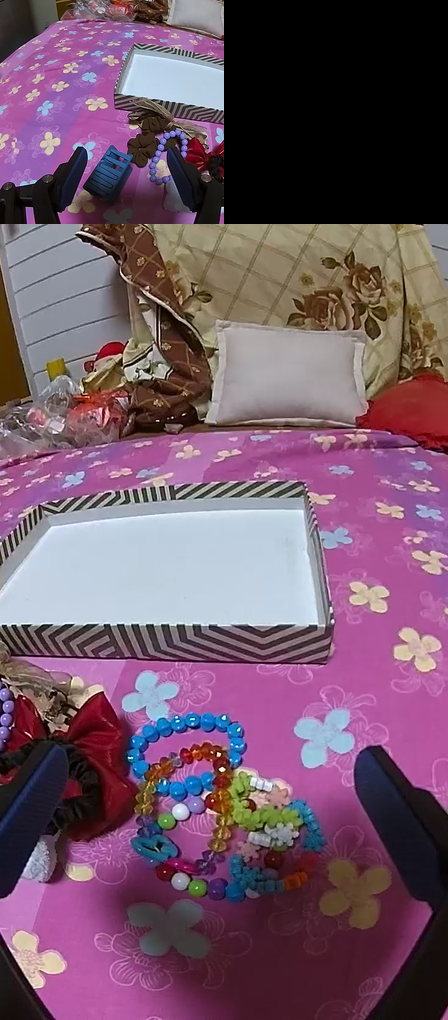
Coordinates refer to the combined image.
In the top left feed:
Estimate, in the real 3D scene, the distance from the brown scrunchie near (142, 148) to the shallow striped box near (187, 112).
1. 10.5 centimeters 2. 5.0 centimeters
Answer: 1.
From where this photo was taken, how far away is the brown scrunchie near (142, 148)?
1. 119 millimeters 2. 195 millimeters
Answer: 2.
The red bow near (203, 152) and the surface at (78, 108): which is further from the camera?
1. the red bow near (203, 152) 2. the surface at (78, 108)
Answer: 2.
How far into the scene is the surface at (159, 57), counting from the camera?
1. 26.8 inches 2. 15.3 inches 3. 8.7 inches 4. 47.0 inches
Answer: 2.
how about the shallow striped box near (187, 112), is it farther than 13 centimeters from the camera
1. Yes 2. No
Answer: 1.
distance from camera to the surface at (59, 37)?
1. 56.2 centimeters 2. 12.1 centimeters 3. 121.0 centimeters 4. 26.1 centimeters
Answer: 1.
